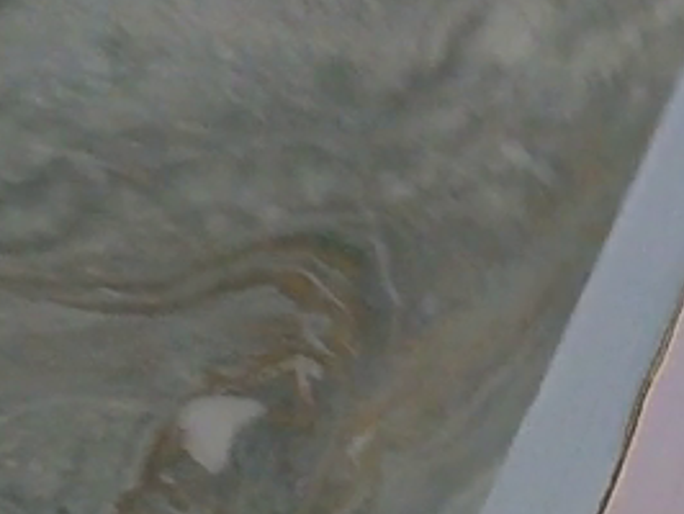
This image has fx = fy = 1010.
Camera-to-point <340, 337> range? approx. 0.260 m
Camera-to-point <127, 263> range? approx. 0.272 m
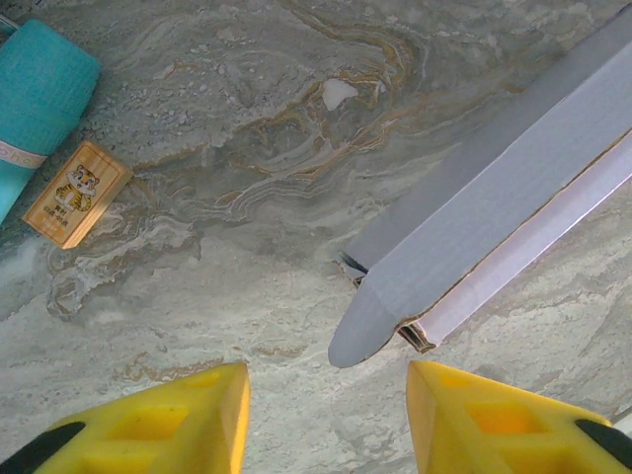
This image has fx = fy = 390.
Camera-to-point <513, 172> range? approx. 0.116 m
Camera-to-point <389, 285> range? approx. 0.114 m
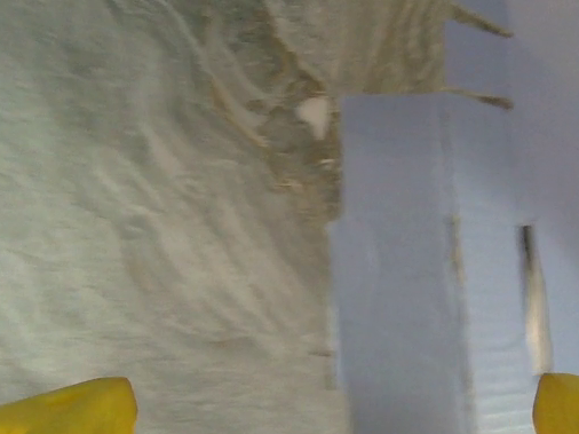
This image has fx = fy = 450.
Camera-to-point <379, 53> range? approx. 0.237 m
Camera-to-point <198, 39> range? approx. 0.185 m
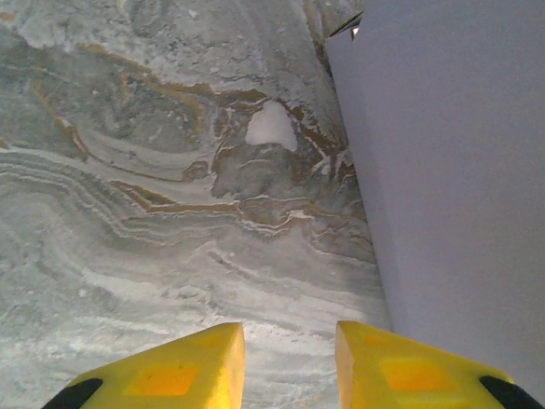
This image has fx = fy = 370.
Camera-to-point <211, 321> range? approx. 0.146 m
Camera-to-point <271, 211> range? approx. 0.148 m
